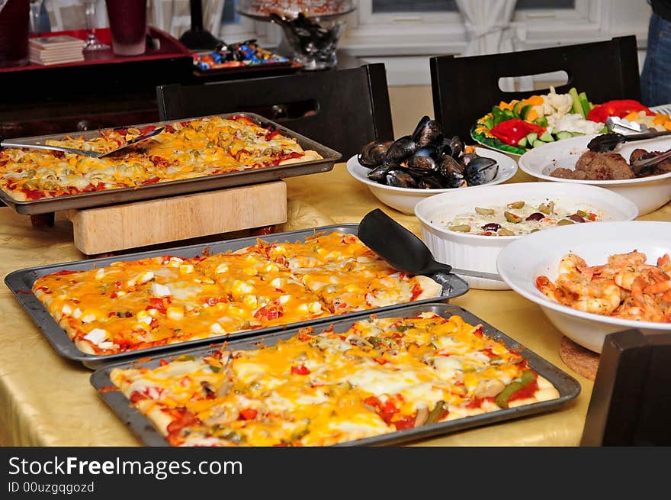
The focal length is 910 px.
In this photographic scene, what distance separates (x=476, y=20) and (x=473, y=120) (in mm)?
2073

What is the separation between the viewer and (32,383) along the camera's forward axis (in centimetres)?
130

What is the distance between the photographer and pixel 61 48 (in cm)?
346

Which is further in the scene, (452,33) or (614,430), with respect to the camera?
(452,33)

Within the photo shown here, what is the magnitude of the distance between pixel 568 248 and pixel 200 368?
639 mm

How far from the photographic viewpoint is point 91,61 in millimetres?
3508

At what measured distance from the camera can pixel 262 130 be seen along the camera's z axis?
2170 mm

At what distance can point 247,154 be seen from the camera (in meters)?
2.01

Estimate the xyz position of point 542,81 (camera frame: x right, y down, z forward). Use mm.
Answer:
(1110, -904, 4887)

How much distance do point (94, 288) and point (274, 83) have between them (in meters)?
1.22

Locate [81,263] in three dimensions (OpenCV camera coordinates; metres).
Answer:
(-0.46, 0.02, 1.63)

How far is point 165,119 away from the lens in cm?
250

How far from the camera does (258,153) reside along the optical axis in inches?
79.7

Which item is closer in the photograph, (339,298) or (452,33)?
(339,298)

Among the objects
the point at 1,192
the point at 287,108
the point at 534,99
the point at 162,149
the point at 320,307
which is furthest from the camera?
the point at 287,108

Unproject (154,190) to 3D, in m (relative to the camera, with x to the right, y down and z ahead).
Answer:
(-0.36, -0.12, 1.80)

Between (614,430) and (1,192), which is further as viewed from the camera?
(1,192)

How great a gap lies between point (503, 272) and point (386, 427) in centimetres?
35

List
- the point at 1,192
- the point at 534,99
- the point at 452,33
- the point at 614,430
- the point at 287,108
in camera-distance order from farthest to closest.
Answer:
the point at 452,33, the point at 287,108, the point at 534,99, the point at 1,192, the point at 614,430

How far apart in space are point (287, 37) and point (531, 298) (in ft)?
10.2

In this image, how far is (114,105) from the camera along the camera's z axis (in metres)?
3.59

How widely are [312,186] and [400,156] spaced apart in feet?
1.17

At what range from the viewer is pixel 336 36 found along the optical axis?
13.5ft
